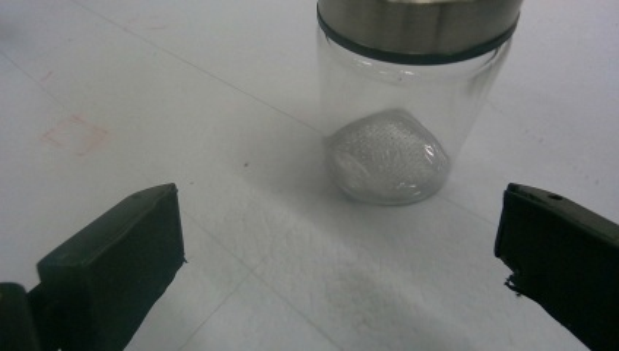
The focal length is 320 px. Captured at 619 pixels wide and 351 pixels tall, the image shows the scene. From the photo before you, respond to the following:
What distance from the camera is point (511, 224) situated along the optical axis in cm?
8.3

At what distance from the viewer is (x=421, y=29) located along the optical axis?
96 millimetres

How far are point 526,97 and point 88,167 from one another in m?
0.292

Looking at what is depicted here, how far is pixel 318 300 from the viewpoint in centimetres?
14.5

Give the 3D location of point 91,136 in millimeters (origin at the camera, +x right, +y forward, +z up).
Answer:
(-152, 220, 27)

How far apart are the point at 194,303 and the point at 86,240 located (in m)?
0.100

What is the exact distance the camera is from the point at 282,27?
287 mm

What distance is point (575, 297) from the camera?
67 mm

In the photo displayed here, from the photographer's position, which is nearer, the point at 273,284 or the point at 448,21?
the point at 448,21

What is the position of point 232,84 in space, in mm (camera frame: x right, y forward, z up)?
(-58, 243, 70)

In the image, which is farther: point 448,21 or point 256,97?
point 256,97

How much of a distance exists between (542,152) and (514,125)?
24mm

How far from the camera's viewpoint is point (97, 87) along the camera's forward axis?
0.834 ft

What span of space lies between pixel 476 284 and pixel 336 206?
75mm

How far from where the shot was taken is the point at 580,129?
19.2 centimetres

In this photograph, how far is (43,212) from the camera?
0.185 meters

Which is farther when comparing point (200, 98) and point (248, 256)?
point (200, 98)
